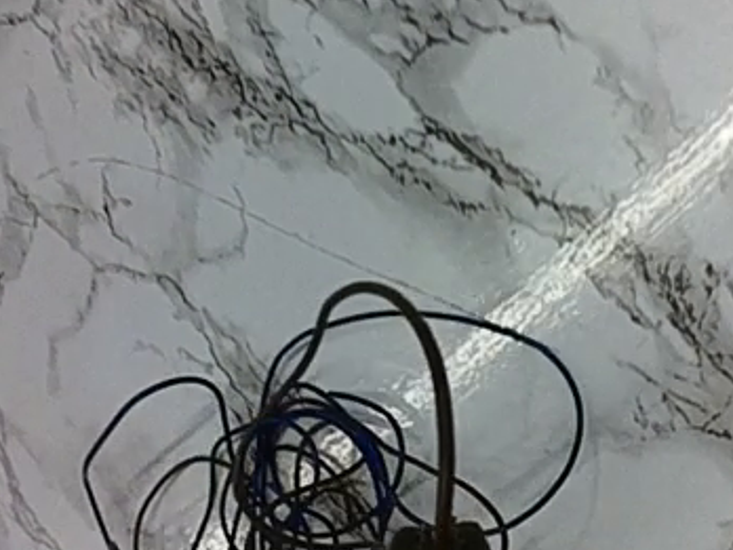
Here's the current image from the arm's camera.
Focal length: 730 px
Operator: Say whether the surface at column 140, row 483 is located less than 18 in from the camera that shot this.
Options: No | Yes
Robot: Yes
Operator: Say whether the surface at column 704, row 245 is located less than 5.6 in from the camera that shot this.
Options: Yes | No
Robot: No
Operator: Say whether the surface at column 677, row 433 is located less than 5 in from the camera that shot this.
Options: No | Yes
Robot: No
Operator: Say whether the surface at column 635, row 213 is located less than 5 in from the camera that shot this.
Options: Yes | No
Robot: No
Operator: Say whether the surface at column 352, row 260 is located less than 20 in from the camera that shot this.
Options: No | Yes
Robot: Yes
Operator: Say whether the surface at column 630, row 477 is located less than 4 in from the camera that shot this.
Options: No | Yes
Robot: No
Operator: What's the distance from my viewpoint to the surface at column 378, row 89?
Options: 2.0 in | 5.5 in | 3.4 in | 9.2 in
Robot: 9.2 in
